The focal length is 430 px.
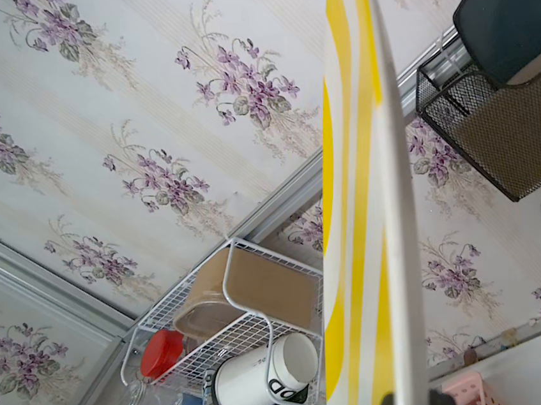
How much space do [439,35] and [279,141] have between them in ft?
0.789

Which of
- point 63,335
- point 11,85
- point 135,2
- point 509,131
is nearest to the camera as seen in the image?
point 509,131

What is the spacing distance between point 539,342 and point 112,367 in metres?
0.708

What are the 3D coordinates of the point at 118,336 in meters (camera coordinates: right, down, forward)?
(-0.244, 0.216, 0.896)

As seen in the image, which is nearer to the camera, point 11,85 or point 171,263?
point 11,85

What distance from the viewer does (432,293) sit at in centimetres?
63.5

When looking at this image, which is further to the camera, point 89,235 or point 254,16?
point 89,235

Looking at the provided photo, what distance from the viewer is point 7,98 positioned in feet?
2.198

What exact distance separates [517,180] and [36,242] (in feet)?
2.489

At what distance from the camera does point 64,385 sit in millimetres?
849

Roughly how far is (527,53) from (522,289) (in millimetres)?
387

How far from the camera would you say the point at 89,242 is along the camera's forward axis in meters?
0.815

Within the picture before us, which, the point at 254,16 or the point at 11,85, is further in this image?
the point at 11,85

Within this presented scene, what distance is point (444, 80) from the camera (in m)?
0.388

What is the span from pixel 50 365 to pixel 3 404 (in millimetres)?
68

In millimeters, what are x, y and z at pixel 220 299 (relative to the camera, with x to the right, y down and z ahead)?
(-50, 107, 567)

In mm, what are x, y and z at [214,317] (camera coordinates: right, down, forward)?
(-60, 136, 609)

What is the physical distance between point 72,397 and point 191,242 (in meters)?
0.313

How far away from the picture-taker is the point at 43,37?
593 mm

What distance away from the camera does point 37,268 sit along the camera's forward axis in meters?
0.874

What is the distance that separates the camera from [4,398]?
31.83 inches

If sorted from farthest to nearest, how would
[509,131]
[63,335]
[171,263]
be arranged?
[63,335], [171,263], [509,131]

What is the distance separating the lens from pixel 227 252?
61.3cm
